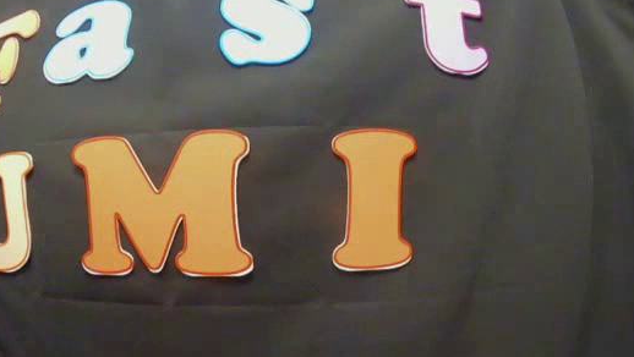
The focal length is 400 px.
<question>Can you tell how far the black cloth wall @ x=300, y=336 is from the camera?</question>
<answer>approximately 80.2 cm</answer>
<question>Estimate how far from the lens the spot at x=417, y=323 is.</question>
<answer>approximately 81.9 cm</answer>
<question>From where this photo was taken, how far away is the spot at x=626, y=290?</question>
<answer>approximately 70.7 cm</answer>
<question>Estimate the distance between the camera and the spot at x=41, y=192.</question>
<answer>approximately 77.5 cm</answer>
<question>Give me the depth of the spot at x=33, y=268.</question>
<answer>approximately 77.4 cm</answer>
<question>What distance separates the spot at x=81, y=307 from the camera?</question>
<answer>approximately 77.9 cm</answer>
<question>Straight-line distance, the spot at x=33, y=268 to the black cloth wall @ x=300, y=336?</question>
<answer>approximately 67.5 cm</answer>
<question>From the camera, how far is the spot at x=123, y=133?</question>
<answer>approximately 79.5 cm</answer>
